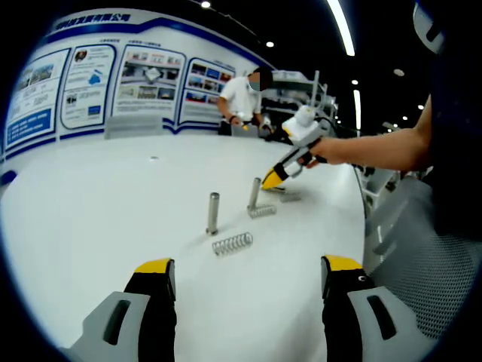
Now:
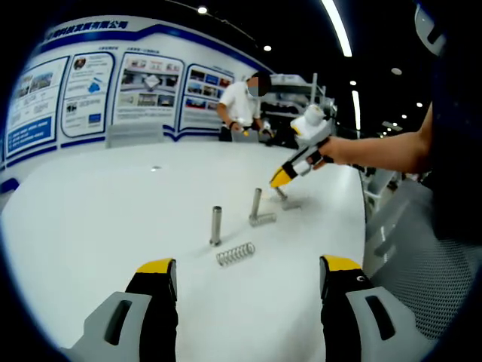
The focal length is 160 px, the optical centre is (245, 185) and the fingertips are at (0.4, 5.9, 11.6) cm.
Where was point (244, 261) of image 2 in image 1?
[242, 252]
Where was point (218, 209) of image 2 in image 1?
[216, 195]
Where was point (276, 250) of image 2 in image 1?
[274, 242]
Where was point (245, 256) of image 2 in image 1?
[243, 247]
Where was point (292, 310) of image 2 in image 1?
[291, 305]
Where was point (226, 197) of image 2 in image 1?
[224, 187]
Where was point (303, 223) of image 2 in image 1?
[303, 217]
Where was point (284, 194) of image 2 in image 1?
[281, 188]
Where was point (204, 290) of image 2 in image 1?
[200, 280]
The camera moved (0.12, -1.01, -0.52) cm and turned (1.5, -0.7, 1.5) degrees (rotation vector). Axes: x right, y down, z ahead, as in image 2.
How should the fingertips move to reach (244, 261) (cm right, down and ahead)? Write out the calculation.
In image 1: (242, 252)
Lens distortion: small
Without the rotation = (242, 252) rotated by (-1.5, 0.7, -1.5) degrees = (246, 257)
Parallax in y = 257 - 261 = -4 px, too small to triangulate
Depth by eye ≈ 19.0 cm
Right of the camera ≈ -0.1 cm
Down from the camera ≈ 9.9 cm
Offset = (right, down, depth) - fingertips = (-0.1, 9.9, 19.0) - (0.4, 5.9, 11.6) = (-0.5, 4.0, 7.4) cm
Between the fingers? no
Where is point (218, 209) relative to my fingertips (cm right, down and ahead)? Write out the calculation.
In image 1: (216, 195)
Lens distortion: small
Without the rotation = (216, 195) rotated by (-1.5, 0.7, -1.5) degrees = (218, 200)
Parallax in y = 200 - 209 = -9 px, too small to triangulate
Depth by eye ≈ 19.2 cm
Right of the camera = (x - centre x) · depth / focal length = (218 - 245) · 19.2 / 160 = -3.2 cm
Down from the camera = (y - centre y) · depth / focal length = (209 - 185) · 19.2 / 160 = 2.9 cm
Offset = (right, down, depth) - fingertips = (-3.2, 2.9, 19.2) - (0.4, 5.9, 11.6) = (-3.6, -3.0, 7.6) cm
Between the fingers? no
